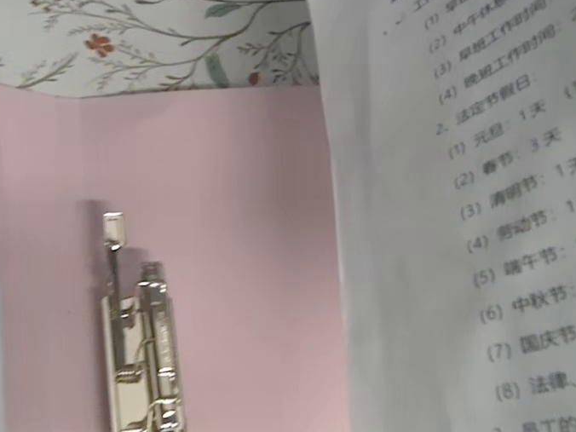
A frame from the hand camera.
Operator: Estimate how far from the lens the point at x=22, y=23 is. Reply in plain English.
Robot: The point at x=22, y=23 has a depth from the camera of 0.296 meters.
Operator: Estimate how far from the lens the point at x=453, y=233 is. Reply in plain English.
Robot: The point at x=453, y=233 has a depth from the camera of 0.148 meters.
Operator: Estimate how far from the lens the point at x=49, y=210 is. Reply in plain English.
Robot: The point at x=49, y=210 has a depth from the camera of 0.253 meters.
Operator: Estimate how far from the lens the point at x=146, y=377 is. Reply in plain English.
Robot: The point at x=146, y=377 has a depth from the camera of 0.239 meters.
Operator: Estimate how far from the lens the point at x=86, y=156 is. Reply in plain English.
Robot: The point at x=86, y=156 has a depth from the camera of 0.274 meters.
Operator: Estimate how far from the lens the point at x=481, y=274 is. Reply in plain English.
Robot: The point at x=481, y=274 has a depth from the camera of 0.141 meters.
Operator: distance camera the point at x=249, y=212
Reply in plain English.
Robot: The estimated depth of the point at x=249, y=212 from the camera is 0.307 meters.
